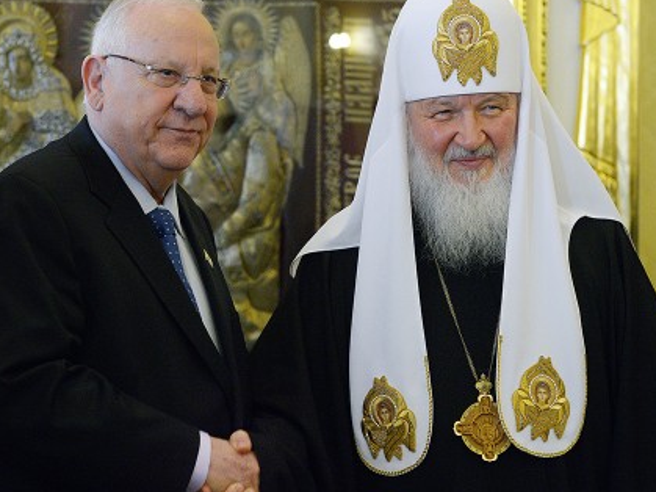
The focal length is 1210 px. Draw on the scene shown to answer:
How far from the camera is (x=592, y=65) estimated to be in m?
4.38

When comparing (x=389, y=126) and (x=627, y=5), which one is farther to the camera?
(x=627, y=5)

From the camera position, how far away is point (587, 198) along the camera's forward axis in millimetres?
3365

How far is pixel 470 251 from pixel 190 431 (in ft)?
3.37

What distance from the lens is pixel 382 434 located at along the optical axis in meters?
3.17

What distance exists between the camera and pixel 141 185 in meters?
3.02

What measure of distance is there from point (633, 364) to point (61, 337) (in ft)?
4.89

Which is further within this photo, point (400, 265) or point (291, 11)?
point (291, 11)

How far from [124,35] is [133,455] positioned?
1.03 m

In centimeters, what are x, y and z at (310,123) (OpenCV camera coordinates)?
(-6, -45, 440)

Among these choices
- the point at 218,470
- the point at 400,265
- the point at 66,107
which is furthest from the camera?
the point at 66,107

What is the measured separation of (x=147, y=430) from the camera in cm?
262

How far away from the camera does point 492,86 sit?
10.8 feet

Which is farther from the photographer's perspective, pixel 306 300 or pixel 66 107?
pixel 66 107

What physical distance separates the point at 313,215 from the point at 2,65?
1233 millimetres

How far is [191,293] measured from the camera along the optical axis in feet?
9.94

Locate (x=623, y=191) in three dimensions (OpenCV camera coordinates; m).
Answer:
(1.06, -0.19, 4.35)

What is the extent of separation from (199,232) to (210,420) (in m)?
0.64

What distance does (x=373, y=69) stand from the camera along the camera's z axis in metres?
4.43

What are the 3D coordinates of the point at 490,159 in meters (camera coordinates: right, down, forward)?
(0.44, -0.24, 3.28)

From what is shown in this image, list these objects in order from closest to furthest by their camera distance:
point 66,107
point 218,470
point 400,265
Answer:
point 218,470 → point 400,265 → point 66,107

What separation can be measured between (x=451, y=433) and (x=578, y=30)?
1.91 m

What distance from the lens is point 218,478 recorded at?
2.73 m
